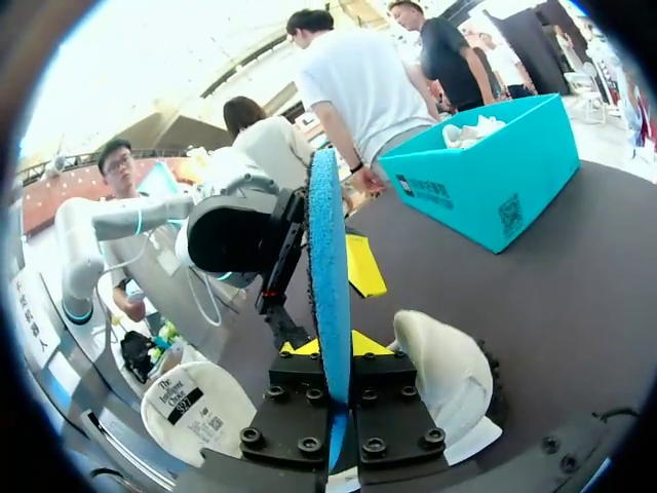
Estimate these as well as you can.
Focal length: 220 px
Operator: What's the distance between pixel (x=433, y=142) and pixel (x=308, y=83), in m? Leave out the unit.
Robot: 0.566
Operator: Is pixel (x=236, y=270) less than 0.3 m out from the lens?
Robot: Yes.
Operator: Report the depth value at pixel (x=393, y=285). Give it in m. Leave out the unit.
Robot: 0.322
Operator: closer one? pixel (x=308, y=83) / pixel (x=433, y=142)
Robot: pixel (x=433, y=142)
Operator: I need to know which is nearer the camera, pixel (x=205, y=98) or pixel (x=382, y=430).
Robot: pixel (x=382, y=430)
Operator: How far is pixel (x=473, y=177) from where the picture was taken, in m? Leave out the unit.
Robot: 0.191
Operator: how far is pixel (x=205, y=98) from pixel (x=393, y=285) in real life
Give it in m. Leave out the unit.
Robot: 6.291
